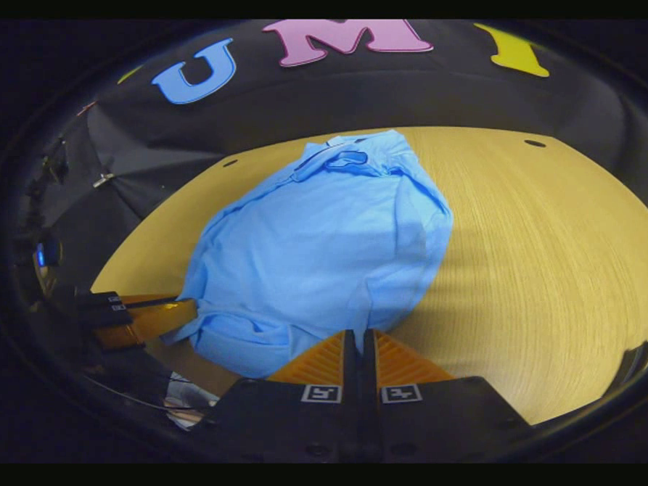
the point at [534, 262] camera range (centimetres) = 13.9
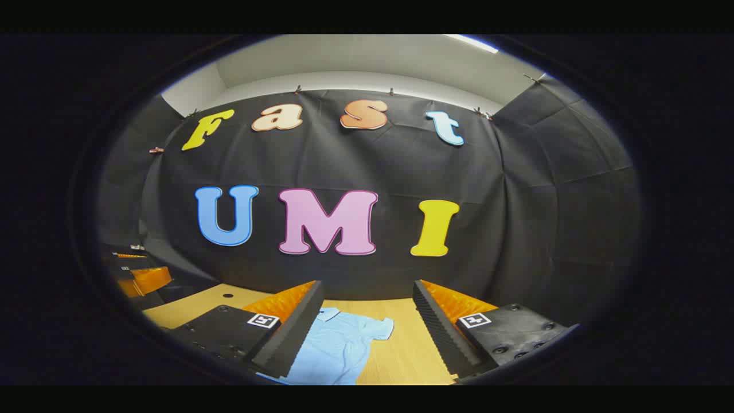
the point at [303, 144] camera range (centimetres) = 55.8
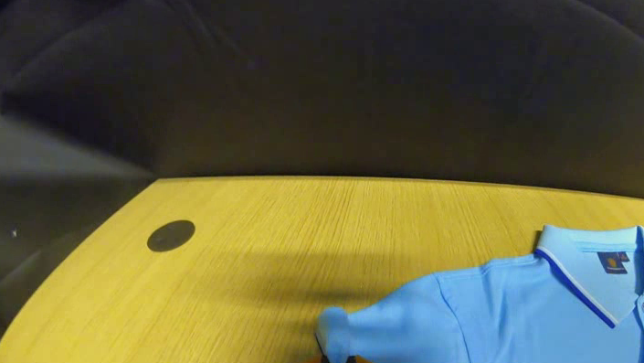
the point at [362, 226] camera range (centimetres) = 24.8
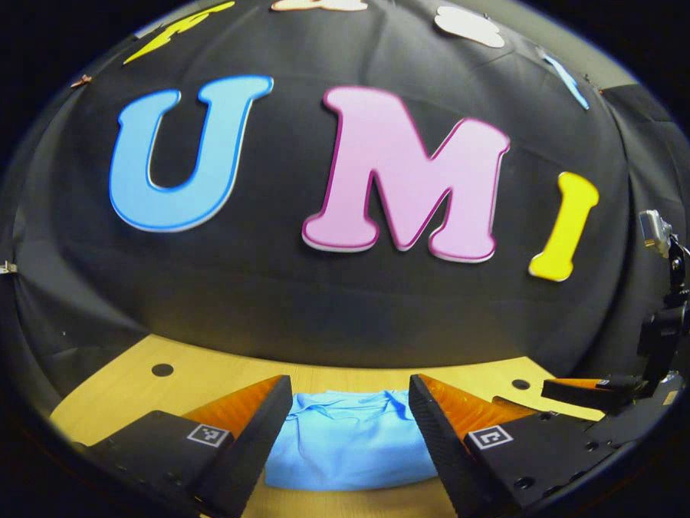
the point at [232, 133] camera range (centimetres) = 31.1
